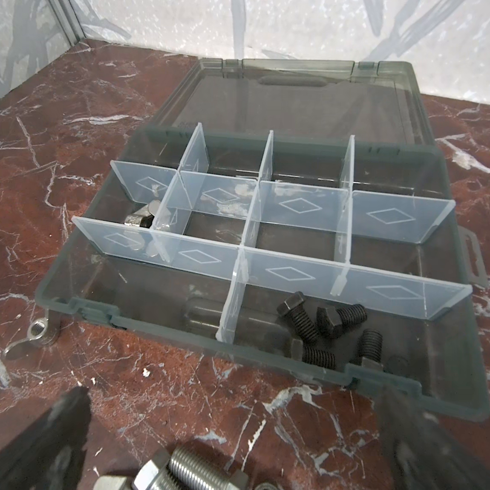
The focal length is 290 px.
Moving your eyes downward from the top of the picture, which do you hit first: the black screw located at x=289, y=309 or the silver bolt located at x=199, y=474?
the black screw
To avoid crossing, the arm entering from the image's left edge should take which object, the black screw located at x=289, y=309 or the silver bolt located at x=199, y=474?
the silver bolt
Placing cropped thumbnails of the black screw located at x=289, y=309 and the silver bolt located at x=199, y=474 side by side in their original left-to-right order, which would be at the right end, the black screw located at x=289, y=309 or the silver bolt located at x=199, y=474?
the black screw
